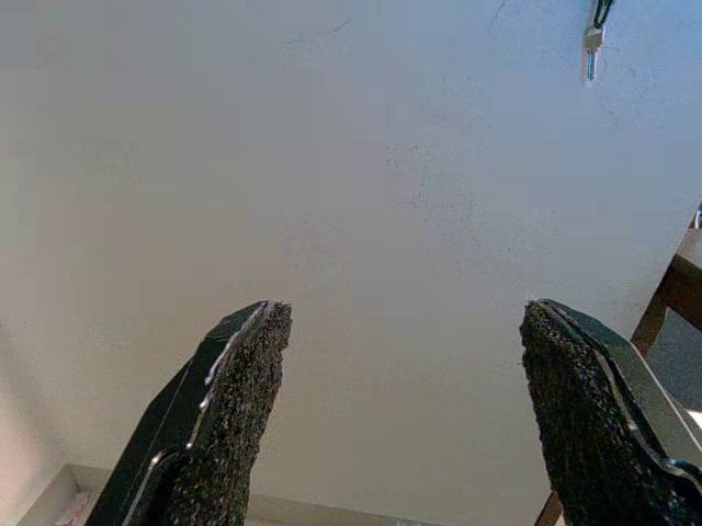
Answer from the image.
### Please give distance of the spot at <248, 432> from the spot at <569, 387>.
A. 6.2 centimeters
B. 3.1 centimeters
A

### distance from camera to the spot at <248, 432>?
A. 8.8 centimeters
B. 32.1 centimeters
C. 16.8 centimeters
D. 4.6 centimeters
A

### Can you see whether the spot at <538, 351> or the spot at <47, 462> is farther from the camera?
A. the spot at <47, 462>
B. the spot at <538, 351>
A

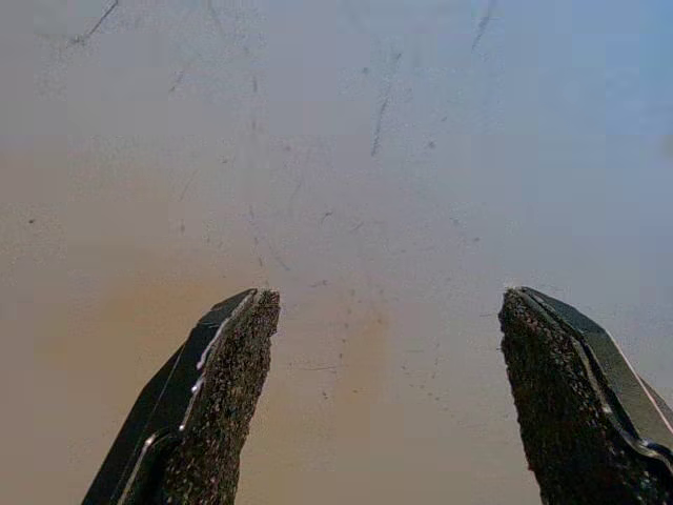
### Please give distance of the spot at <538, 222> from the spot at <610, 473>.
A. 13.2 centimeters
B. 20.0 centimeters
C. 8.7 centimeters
A

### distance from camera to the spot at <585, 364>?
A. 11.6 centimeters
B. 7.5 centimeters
B

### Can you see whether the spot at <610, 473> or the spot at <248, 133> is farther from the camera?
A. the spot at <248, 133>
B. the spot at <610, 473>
A

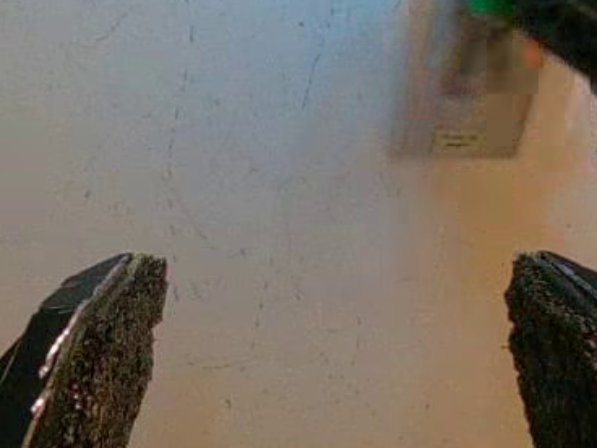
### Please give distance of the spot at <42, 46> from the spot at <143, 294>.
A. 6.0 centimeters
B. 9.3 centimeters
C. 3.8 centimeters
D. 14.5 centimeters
D

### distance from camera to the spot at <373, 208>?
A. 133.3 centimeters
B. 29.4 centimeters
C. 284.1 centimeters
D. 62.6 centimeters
B

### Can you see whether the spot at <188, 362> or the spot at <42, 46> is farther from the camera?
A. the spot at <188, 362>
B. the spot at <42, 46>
A

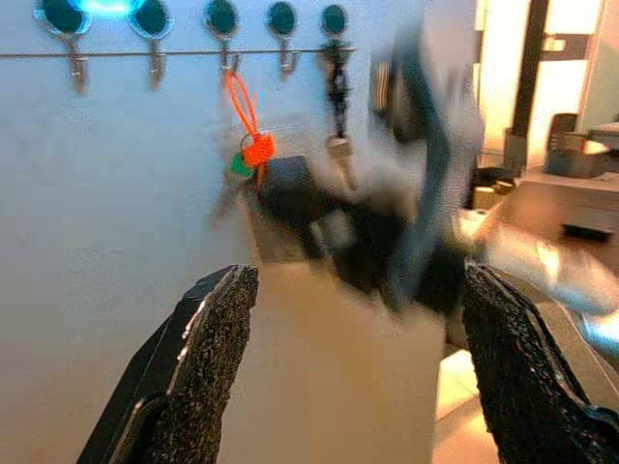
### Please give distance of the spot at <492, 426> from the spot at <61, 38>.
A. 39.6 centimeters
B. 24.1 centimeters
B

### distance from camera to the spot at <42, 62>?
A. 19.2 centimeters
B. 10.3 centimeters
A

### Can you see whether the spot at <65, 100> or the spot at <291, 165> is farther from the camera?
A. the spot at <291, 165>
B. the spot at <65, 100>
A

